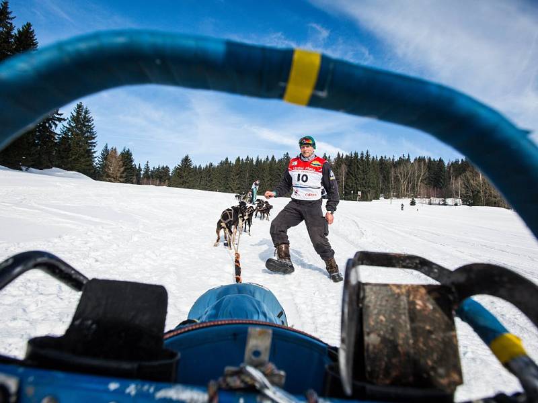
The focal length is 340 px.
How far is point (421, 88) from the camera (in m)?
1.095
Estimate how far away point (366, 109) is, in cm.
113.1
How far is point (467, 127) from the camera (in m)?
1.110
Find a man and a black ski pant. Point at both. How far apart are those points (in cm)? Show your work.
Man: pixel (304, 208), depth ≈ 384.6 cm
Black ski pant: pixel (310, 221), depth ≈ 378.0 cm
Gap in the image plane ≈ 15.6 cm
Depth gap = 384.6 − 378.0 = 6.6 cm
Distance = √(gap in the image plane² + depth gap²) = √(15.6² + 6.6²) = 16.9 cm
